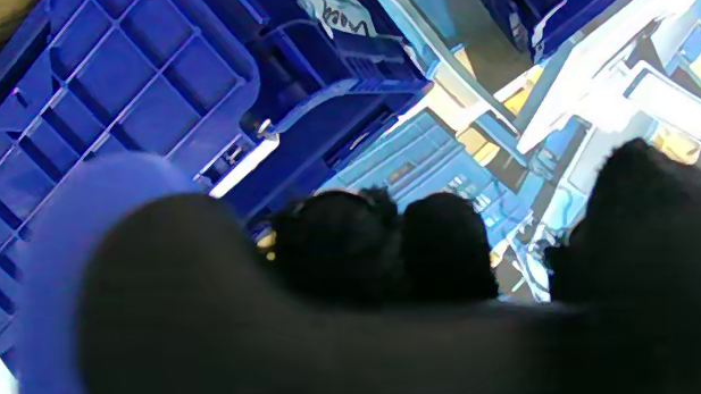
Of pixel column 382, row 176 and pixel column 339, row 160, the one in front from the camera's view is pixel column 339, row 160.
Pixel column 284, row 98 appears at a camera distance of 12.2 in.
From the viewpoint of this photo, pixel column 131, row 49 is 11.9 in away.
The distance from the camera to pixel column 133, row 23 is 11.8 in.
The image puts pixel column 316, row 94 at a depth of 11.9 in.
